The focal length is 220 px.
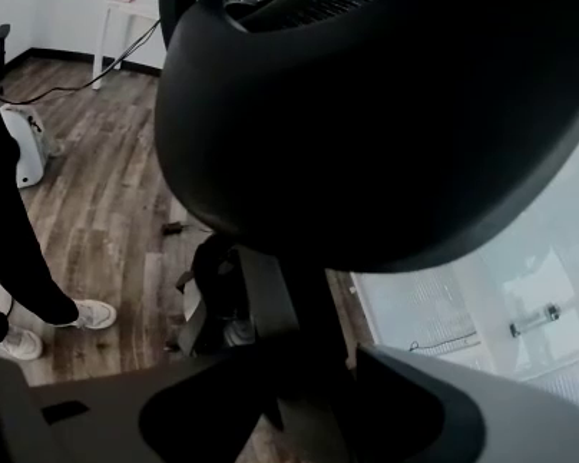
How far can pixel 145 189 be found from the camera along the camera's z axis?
1239 millimetres

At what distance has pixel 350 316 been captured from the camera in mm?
1463

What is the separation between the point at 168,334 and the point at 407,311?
133.9 centimetres

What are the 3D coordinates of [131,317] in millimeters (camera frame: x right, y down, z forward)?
(-730, 375, 853)

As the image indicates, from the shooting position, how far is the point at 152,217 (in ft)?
3.851

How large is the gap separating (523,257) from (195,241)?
1.789 meters

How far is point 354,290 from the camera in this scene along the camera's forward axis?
5.344 ft

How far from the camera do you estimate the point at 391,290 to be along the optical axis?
1.366m

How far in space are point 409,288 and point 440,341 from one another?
446 millimetres

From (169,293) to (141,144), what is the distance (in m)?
1.119

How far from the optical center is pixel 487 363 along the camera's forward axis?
562 millimetres

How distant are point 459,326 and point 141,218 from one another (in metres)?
1.719

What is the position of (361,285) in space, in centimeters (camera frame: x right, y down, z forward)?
(57.1, 43.6, 162.3)

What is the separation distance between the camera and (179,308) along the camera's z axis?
988 millimetres

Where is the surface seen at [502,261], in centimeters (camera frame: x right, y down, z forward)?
(110.2, 14.9, 80.2)

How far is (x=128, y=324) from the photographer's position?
0.829m

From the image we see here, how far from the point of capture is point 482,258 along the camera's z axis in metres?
0.901
